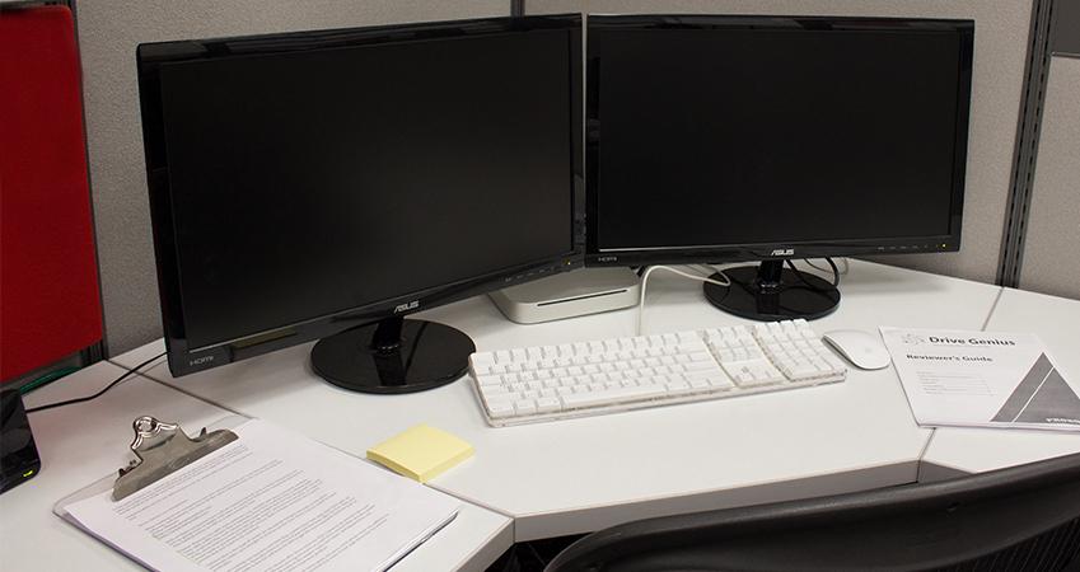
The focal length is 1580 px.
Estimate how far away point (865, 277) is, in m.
2.211
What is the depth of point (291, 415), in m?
1.794
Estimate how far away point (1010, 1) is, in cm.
206.4
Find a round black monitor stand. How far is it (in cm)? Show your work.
Location: (393, 356)
Endpoints: (312, 361), (475, 350)
Size in the image = √((475 − 312)² + (361 − 350)²) = 163 px
Physical size ≈ 19.7 cm
Distance = focal length × physical size ÷ size in the image = 1580 × 19.7 ÷ 163 = 191.0 cm
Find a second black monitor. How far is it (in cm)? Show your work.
Location: (774, 145)
Endpoints: (590, 156), (964, 134)
Size in the image = √((964 − 590)² + (156 − 134)²) = 375 px
Physical size ≈ 47.8 cm
Distance = focal length × physical size ÷ size in the image = 1580 × 47.8 ÷ 375 = 201.4 cm
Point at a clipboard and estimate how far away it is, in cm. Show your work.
Location: (154, 456)
Endpoints: (52, 510), (241, 416)
Size in the image = √((241 − 52)² + (510 − 416)²) = 211 px
Physical size ≈ 22.2 cm
Distance = focal length × physical size ÷ size in the image = 1580 × 22.2 ÷ 211 = 166.2 cm
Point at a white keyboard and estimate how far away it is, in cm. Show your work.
Location: (648, 371)
Endpoints: (475, 387), (838, 359)
Size in the image = √((838 − 475)² + (387 − 359)²) = 364 px
Physical size ≈ 42.7 cm
Distance = focal length × physical size ÷ size in the image = 1580 × 42.7 ÷ 364 = 185.3 cm
